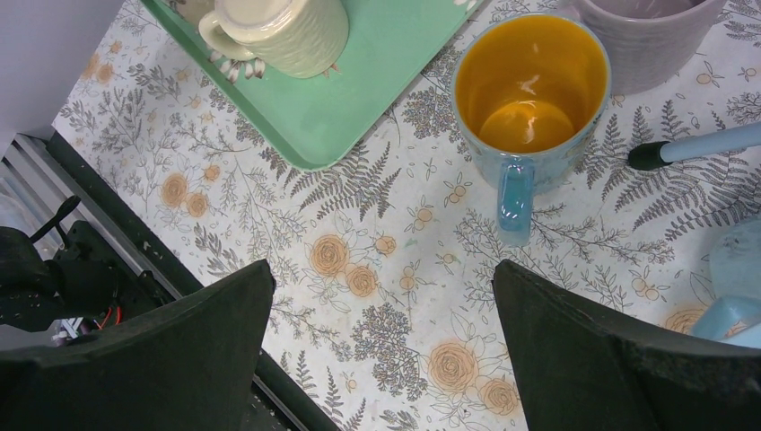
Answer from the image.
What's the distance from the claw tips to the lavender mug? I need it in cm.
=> ~22.2 cm
